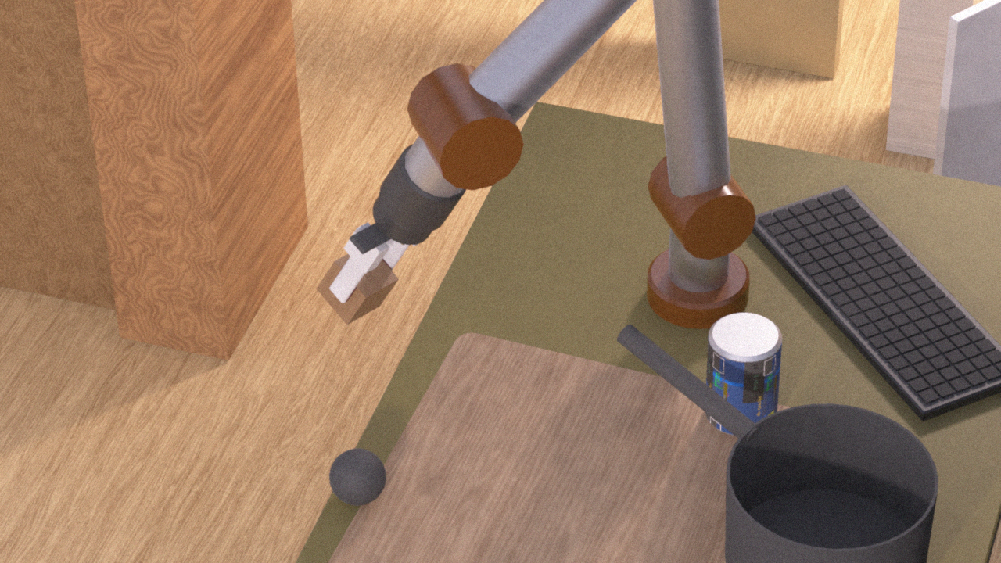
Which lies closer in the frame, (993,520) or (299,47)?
(993,520)

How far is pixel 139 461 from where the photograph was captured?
391.5 cm

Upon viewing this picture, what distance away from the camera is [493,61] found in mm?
2680

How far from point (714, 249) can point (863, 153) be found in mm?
1494

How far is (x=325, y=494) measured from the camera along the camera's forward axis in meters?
3.862

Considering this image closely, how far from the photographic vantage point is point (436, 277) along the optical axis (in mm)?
4204

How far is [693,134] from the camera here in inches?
113.58

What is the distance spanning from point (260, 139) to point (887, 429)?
4.861ft

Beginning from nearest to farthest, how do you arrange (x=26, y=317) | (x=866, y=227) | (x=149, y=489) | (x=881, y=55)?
(x=866, y=227) < (x=149, y=489) < (x=26, y=317) < (x=881, y=55)

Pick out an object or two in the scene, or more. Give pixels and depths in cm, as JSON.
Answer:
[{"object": "can", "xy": [744, 364], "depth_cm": 283.8}, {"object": "keyboard", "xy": [884, 301], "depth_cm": 303.9}]

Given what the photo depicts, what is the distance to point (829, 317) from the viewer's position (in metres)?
3.042

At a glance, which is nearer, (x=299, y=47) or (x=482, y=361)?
(x=482, y=361)

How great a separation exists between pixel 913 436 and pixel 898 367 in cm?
23.1

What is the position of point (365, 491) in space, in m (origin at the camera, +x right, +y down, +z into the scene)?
(-0.133, 0.207, 2.805)

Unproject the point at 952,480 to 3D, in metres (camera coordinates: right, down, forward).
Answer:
(0.453, 0.199, 2.855)

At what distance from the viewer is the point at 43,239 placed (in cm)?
410.7

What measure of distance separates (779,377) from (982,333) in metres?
0.255

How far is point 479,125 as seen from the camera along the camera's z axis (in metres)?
2.638
